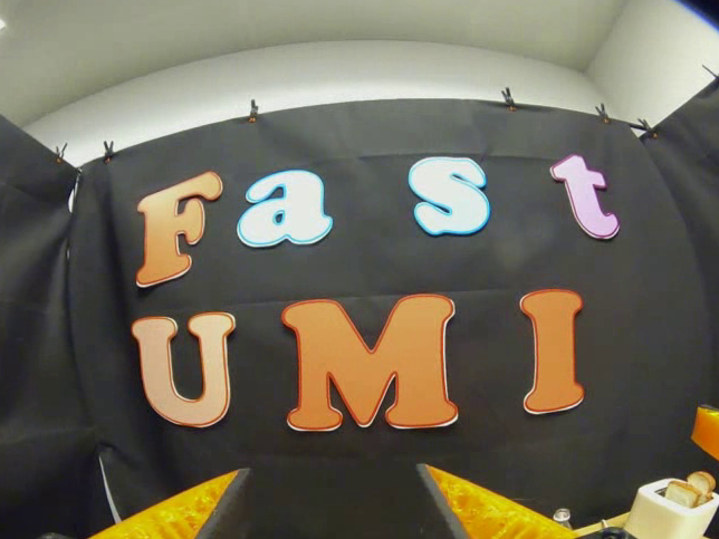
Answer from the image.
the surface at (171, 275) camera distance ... 83.0 cm.
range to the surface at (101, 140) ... 101.5 cm.
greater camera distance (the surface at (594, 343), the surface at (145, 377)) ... The surface at (145, 377).
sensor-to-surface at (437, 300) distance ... 70.4 cm.
